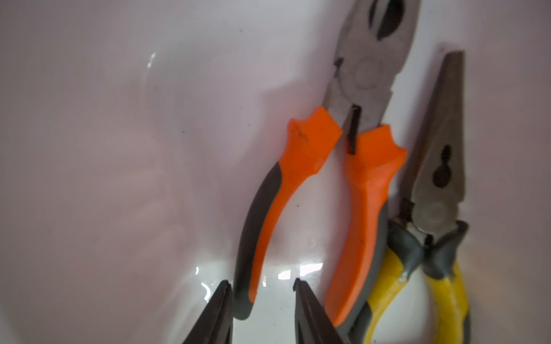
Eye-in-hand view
> Would the orange-and-black-handled combination pliers near (366, 184) have to move rightward in the picture to reach its centre?
No.
> Which way should the yellow-and-black-handled long-nose pliers near (438, 179) slide to get farther from the centre of the photo, right or left?
Right.
> With columns numbered from the right edge, is the column shift that would bring the yellow-and-black-handled long-nose pliers near (438, 179) to the centre positive or negative?
Positive.
